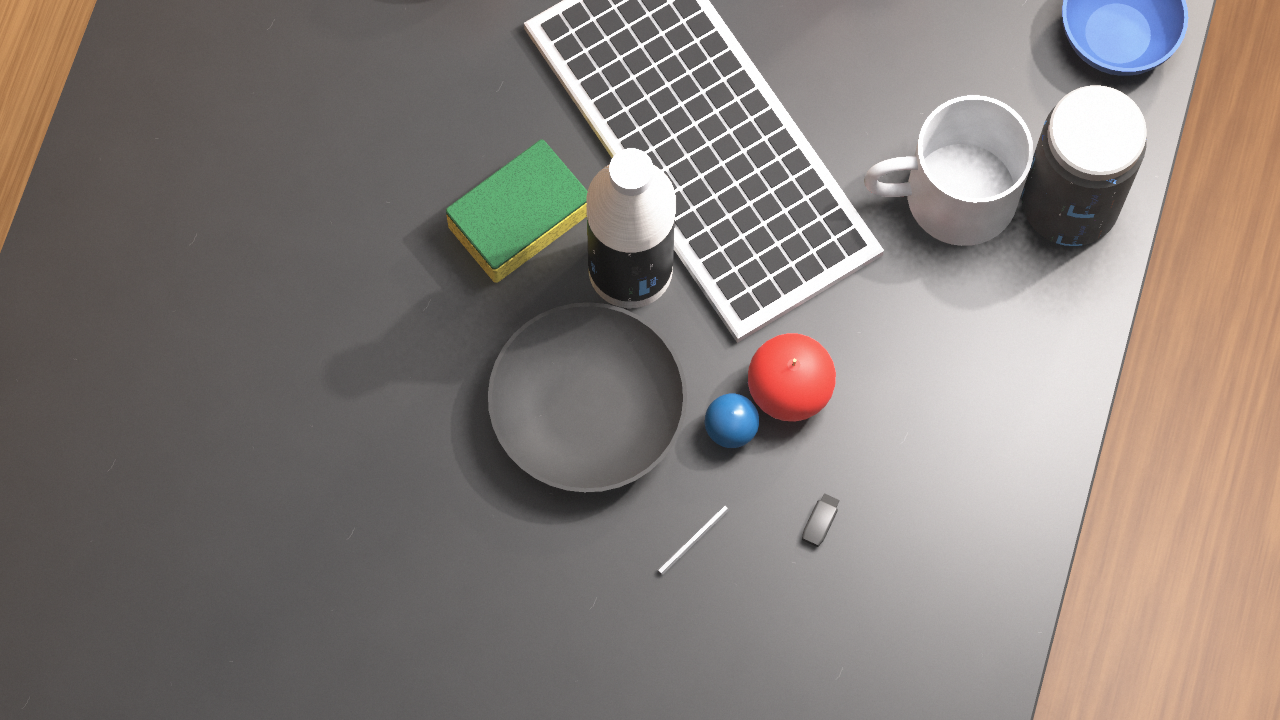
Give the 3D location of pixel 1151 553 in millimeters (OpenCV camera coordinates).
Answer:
(514, 195, 3063)

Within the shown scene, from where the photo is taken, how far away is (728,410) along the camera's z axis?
2.20m

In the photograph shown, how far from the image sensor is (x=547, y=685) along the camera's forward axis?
217.7cm

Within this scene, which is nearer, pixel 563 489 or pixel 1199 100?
pixel 563 489

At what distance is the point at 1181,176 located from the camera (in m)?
3.19

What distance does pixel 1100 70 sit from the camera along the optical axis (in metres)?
2.30

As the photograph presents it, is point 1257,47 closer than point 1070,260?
No

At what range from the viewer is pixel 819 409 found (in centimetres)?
220.9

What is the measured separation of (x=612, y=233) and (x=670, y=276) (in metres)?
0.14

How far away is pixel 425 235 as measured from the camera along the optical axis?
2.28 m

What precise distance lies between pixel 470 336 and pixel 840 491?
11.69 inches

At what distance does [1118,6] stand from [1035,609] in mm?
482

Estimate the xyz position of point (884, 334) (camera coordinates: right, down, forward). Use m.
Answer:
(0.182, -0.019, 2.262)

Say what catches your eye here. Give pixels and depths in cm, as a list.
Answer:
- bowl [1125,32]: 233.5 cm
- bottle [630,230]: 212.6 cm

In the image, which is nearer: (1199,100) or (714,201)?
(714,201)

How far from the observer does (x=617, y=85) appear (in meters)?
2.31

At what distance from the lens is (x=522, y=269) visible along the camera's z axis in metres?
2.28

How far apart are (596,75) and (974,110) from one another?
0.946 ft
